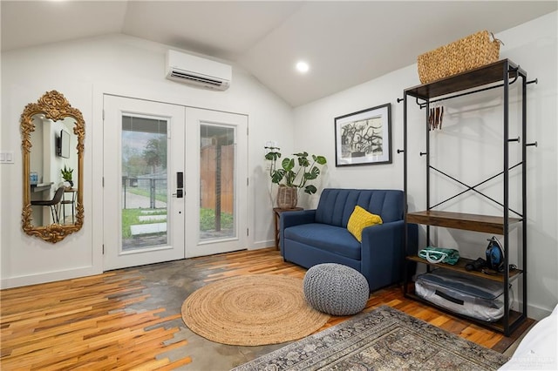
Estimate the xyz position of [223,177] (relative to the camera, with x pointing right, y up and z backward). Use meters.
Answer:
(-0.85, 0.13, -4.32)

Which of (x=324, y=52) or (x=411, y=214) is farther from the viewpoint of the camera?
(x=324, y=52)

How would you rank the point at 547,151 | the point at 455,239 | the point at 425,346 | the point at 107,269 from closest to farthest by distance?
the point at 425,346 → the point at 547,151 → the point at 455,239 → the point at 107,269

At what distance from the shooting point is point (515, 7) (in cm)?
225

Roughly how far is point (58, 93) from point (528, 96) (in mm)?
4612

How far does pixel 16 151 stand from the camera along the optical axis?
2.96 metres

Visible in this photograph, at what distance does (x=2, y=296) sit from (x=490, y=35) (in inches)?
202

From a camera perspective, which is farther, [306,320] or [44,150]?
[44,150]

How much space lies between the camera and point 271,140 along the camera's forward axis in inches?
185

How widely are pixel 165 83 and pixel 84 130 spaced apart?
118 cm

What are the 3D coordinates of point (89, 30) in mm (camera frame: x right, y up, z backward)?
(-2120, 1739, -3139)

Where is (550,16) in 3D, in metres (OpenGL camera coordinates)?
(2.12, 1.32, -2.20)

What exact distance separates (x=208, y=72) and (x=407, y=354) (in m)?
3.86

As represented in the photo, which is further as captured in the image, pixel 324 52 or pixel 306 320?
pixel 324 52

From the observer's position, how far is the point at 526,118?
89.6 inches

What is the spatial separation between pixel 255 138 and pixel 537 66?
3403 mm

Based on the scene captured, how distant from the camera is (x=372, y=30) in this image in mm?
3002

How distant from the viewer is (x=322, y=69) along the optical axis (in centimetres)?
385

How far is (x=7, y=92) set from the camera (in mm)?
2914

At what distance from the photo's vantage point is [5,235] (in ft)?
9.59

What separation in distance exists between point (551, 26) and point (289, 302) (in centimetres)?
310

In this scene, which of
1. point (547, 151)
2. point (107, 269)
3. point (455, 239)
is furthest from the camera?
point (107, 269)

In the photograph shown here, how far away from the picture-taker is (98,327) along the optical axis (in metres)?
2.15
